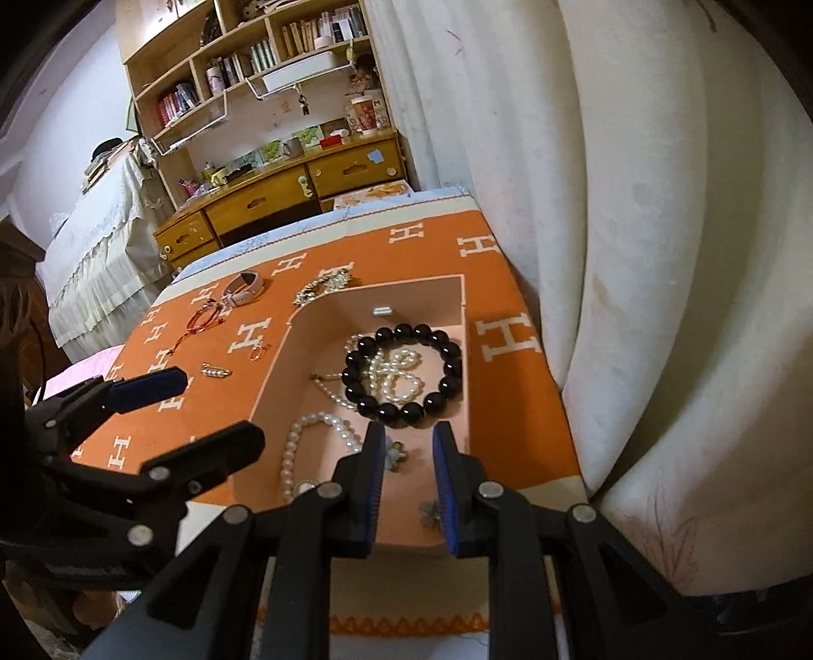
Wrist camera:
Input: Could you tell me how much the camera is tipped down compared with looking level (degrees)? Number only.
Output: 42
